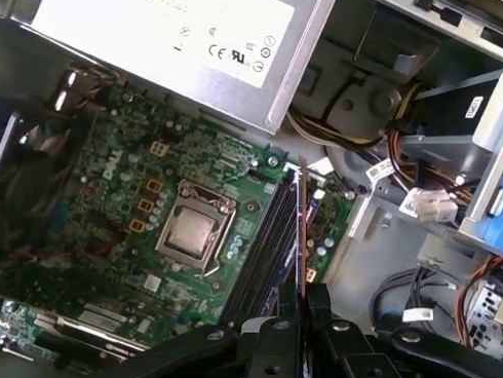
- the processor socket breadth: 5.0 centimetres
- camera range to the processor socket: 34.3 centimetres
